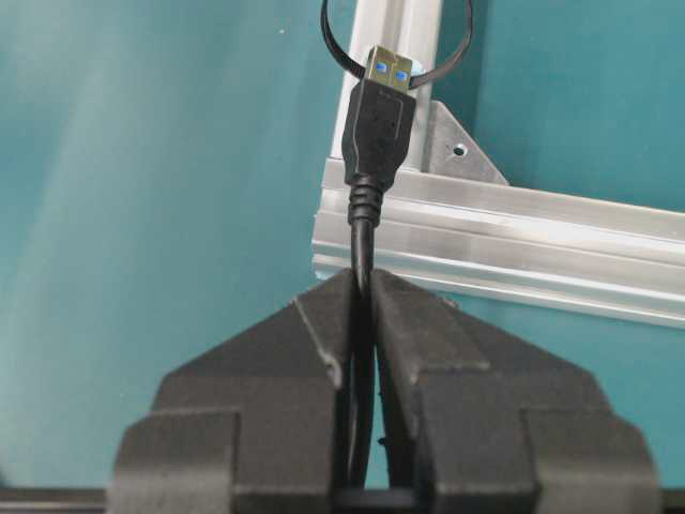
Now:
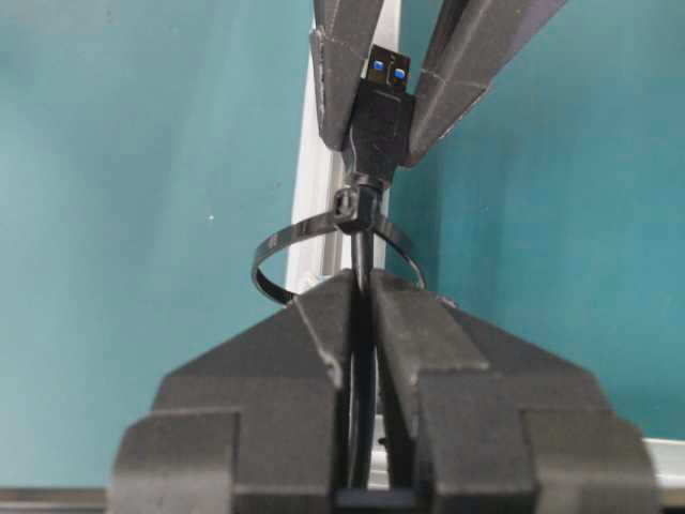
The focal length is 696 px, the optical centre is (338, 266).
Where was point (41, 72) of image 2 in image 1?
out of view
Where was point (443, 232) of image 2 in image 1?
[488, 56]
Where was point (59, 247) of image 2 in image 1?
[149, 49]
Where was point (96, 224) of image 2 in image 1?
[182, 32]
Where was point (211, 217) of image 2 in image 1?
[282, 32]
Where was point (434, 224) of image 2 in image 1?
[480, 49]
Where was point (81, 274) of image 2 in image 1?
[168, 71]
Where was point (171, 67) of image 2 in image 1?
out of view
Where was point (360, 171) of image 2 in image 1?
moved
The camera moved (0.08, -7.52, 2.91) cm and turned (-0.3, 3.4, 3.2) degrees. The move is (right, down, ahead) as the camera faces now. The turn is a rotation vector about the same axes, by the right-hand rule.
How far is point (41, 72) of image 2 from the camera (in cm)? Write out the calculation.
In image 1: out of view, so can't triangulate
Depth by eye ≈ 25.5 cm
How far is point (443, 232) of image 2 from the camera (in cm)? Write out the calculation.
In image 1: (488, 56)
Lens distortion: small
Corrected for the turn = (488, 56) rotated by (0.3, -3.4, -3.2) degrees = (434, 47)
Parallax in y = 47 - 232 = -185 px
Pixels from centre = 47 - 266 = -219 px
Depth = (focal length * move down - pixels from centre * move ahead) / parallax = (696 * (-7.52) - (-219) * 2.91) / (-185) = (-5233.92 - (-637.29)) / (-185) = -4596.63 / (-185) = 24.8 cm
